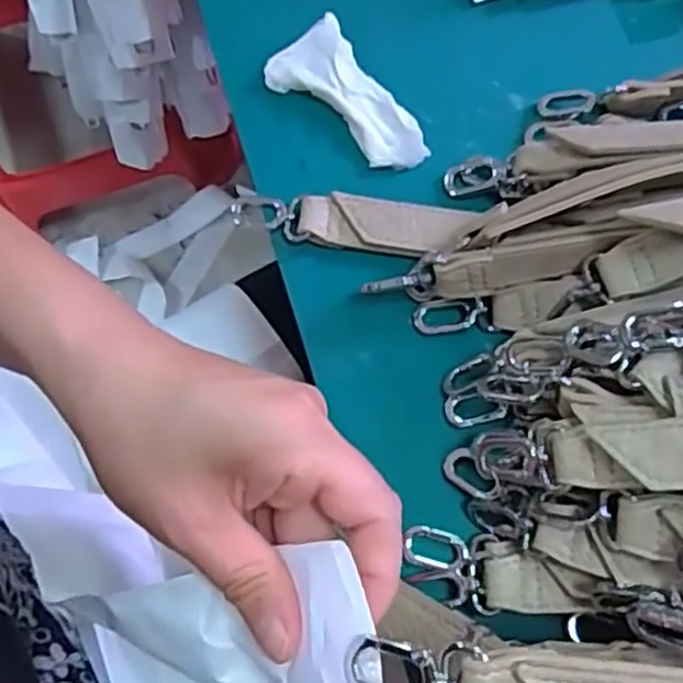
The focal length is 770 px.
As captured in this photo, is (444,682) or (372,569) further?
(372,569)

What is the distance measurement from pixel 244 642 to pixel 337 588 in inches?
1.90

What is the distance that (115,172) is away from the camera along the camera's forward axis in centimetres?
110.6

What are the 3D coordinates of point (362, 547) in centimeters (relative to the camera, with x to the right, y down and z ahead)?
(0.7, 6.3, 23.6)

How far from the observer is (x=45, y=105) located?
1.41m

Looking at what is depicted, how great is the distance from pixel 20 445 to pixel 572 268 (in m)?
0.32

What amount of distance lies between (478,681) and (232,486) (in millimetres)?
90

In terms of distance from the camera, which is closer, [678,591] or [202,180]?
[678,591]

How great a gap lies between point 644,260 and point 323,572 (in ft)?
0.63

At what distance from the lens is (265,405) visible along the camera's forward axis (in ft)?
0.77

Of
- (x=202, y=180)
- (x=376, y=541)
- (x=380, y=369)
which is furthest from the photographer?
(x=202, y=180)

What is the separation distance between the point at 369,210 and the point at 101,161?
813 millimetres

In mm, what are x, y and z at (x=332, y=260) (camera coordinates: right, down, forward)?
(-4, -40, 384)

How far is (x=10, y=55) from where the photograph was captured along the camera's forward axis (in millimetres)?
1345

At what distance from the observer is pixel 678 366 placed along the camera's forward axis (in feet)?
0.90

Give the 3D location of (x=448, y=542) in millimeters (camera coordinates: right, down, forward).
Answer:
(47, 88, 335)

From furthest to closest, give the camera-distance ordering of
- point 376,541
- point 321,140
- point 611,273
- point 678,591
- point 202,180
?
point 202,180
point 321,140
point 611,273
point 678,591
point 376,541

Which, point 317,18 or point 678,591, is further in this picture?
point 317,18

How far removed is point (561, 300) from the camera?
34.9 centimetres

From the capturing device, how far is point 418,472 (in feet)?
1.15

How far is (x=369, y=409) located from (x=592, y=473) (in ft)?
0.38

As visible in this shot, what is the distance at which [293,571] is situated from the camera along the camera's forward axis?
0.23m

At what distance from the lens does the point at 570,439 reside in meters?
0.28
